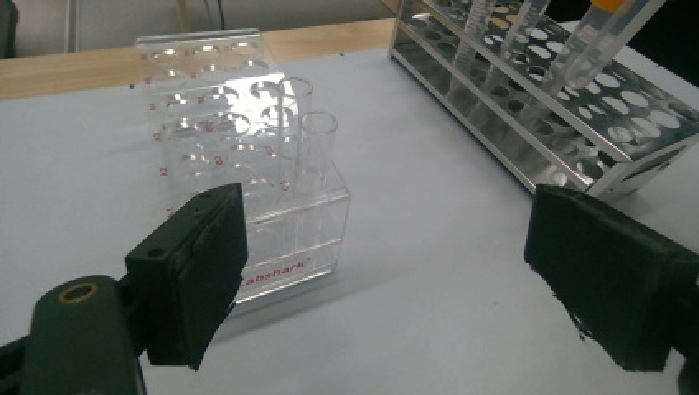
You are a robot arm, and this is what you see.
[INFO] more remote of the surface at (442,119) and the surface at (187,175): the surface at (442,119)
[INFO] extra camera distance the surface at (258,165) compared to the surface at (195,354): 0.100 m
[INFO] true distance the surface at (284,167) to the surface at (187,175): 0.044 m
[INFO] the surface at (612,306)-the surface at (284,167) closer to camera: the surface at (612,306)
